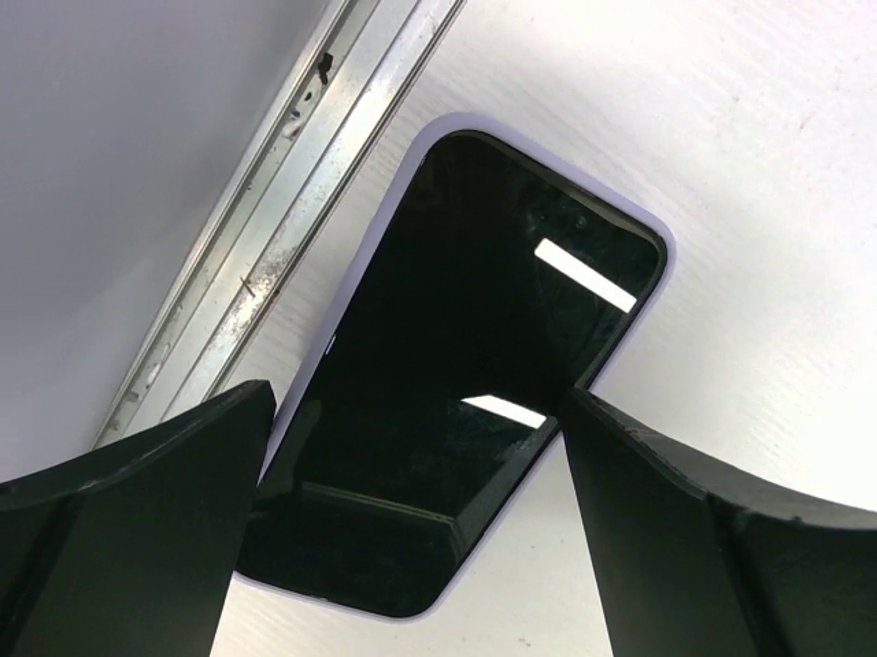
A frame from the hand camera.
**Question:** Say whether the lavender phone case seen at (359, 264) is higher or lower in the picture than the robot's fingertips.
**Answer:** Higher.

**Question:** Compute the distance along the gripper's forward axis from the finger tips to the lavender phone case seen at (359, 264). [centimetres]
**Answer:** 1.4 centimetres.

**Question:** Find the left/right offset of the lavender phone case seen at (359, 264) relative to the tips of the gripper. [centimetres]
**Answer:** 1.3 centimetres left.

